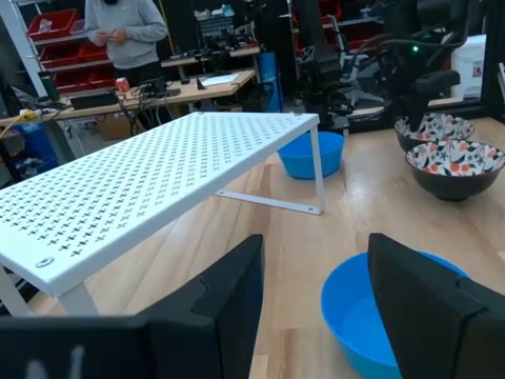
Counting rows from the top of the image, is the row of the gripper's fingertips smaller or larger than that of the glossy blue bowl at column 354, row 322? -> smaller
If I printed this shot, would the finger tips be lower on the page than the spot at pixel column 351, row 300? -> no
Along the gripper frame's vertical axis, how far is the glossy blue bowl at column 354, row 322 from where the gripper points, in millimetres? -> 148 millimetres down
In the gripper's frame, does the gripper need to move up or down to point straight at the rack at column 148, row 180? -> down
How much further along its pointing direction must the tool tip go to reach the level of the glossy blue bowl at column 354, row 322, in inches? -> 5.5 inches
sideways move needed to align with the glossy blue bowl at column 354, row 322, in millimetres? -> 46 millimetres to the right
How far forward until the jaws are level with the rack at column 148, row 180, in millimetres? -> 191 millimetres
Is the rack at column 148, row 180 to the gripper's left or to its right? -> left
